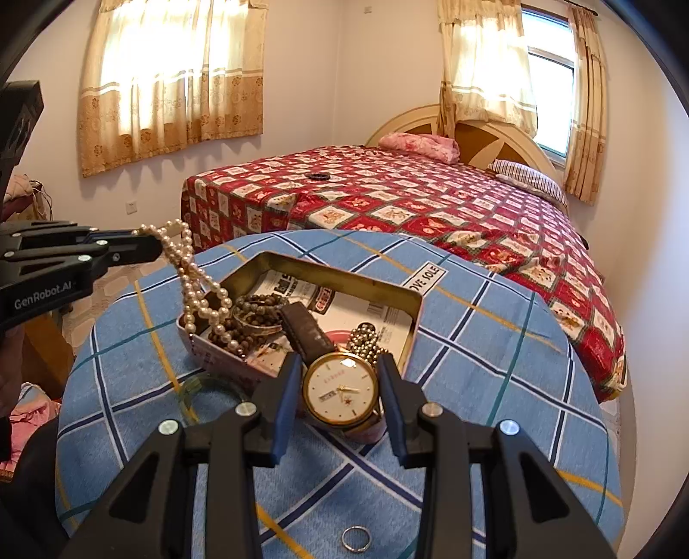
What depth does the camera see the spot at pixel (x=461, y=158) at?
186.5 cm
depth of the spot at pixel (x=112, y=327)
22.3 cm
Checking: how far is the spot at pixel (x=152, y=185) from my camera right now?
146.2 cm
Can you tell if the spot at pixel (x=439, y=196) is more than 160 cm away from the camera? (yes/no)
No
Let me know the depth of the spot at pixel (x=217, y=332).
15.5 cm
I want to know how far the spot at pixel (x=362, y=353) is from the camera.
22.4 cm
